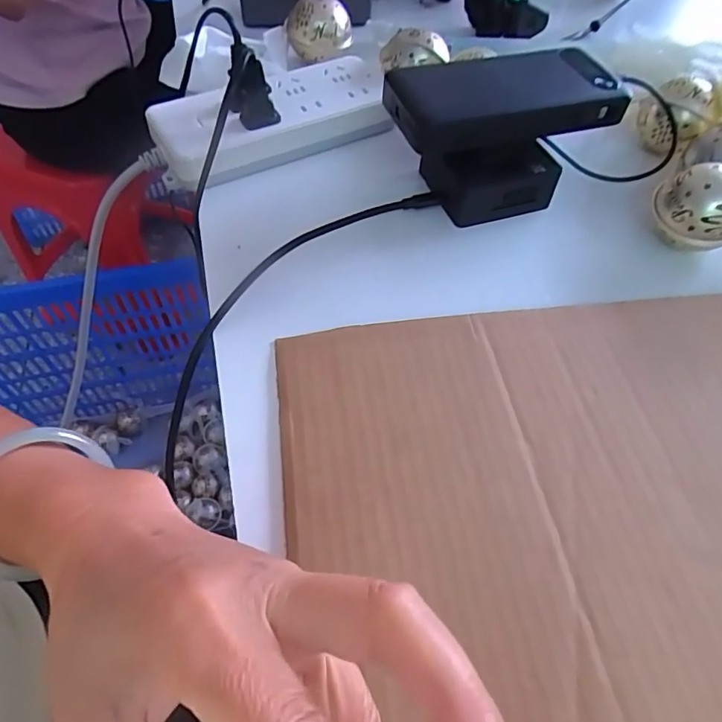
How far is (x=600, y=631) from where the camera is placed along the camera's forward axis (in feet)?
0.684

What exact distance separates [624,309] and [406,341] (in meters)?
0.139

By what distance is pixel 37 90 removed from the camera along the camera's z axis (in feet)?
2.395

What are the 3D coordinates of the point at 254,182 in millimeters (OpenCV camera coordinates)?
(-79, -132, 383)

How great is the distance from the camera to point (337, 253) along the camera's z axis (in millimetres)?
344

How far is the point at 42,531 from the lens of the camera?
0.621ft

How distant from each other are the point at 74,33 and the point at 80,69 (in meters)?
0.044

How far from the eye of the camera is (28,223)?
1317mm

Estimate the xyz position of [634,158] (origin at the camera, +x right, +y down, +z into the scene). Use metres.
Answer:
(0.234, -0.174, 0.441)

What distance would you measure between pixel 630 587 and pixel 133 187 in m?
0.990

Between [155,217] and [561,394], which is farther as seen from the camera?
[155,217]

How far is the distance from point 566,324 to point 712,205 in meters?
0.125

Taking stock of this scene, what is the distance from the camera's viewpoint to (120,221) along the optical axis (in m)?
1.003

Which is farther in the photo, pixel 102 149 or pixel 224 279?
pixel 102 149

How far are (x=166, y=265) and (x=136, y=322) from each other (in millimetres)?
149

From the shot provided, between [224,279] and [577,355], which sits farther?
[224,279]

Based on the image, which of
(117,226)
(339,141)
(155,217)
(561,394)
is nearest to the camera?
(561,394)

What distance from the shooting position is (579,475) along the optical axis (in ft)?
0.809

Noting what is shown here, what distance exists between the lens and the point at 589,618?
212 mm

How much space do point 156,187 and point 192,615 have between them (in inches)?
54.97

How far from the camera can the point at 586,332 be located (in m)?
0.298

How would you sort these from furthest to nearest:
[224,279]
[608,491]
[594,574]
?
[224,279], [608,491], [594,574]

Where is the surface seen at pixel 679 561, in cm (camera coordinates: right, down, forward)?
(13.8, 8.7, 22.4)
